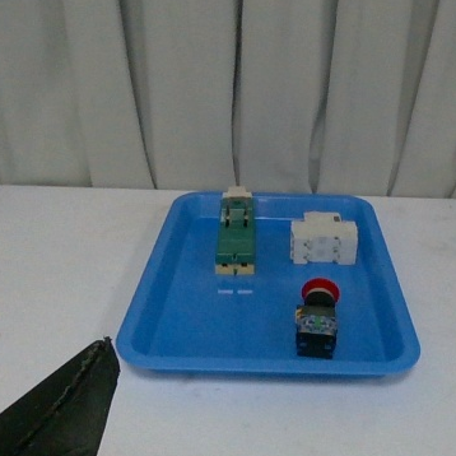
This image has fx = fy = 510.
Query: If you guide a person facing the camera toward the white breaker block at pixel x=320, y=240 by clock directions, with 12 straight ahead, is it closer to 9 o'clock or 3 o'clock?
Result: 9 o'clock
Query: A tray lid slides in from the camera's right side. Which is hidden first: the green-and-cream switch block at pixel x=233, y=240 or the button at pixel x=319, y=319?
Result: the button
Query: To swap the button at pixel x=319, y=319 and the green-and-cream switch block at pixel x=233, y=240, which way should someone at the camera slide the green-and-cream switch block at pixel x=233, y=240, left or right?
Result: right
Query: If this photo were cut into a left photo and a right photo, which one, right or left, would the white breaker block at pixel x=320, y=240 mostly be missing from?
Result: left
